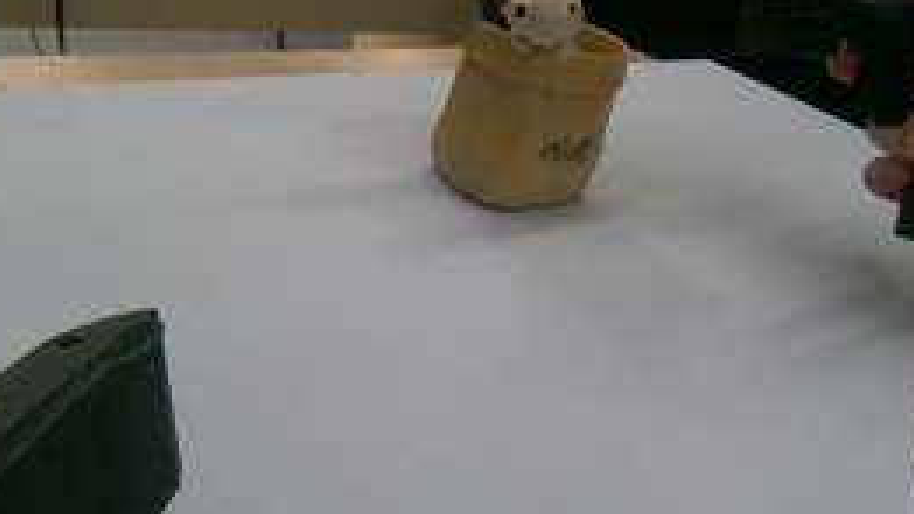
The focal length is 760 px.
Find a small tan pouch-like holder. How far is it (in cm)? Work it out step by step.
Pixel: (523, 124)
Endpoints: (495, 208), (547, 52)
Size in pixels = √((547 - 495)² + (208 - 52)²) = 164 px
True size ≈ 7.3 cm
Distance = focal length · true size / size in pixels = 760 · 7.3 / 164 = 33.8 cm
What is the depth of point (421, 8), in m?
1.871
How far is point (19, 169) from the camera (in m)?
0.304
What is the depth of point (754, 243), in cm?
39.9
